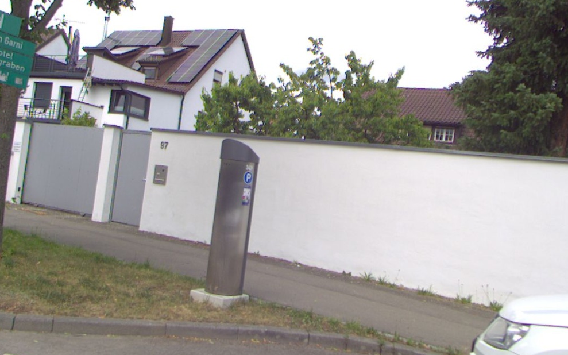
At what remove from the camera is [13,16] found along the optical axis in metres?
6.69

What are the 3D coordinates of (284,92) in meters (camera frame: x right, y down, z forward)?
(-0.01, -3.80, 26.48)

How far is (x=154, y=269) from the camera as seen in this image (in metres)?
7.93

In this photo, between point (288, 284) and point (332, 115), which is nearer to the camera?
point (288, 284)

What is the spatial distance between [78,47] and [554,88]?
28.5 m

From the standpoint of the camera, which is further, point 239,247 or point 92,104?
point 92,104

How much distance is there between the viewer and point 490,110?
968cm

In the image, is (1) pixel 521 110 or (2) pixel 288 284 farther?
(1) pixel 521 110

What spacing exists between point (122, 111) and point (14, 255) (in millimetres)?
23114

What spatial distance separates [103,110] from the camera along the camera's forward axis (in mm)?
29394

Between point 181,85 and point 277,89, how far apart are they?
28.6 ft

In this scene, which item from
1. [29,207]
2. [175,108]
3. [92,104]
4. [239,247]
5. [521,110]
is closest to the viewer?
[239,247]

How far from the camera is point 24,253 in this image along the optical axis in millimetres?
7583

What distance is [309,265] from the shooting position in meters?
10.4

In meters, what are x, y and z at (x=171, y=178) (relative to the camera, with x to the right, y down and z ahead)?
(-2.44, 0.03, 12.27)

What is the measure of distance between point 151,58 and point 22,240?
27989 mm

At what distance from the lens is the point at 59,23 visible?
6.76 m

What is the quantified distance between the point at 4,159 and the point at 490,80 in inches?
302

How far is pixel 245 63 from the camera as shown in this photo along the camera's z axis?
1515 inches

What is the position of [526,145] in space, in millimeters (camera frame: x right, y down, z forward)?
(4020, -517, 9438)

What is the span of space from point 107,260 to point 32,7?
11.3 ft

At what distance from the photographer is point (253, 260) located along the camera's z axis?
10.2 meters

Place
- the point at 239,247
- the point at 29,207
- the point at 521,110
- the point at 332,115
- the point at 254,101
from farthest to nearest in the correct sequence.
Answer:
the point at 254,101, the point at 332,115, the point at 29,207, the point at 521,110, the point at 239,247
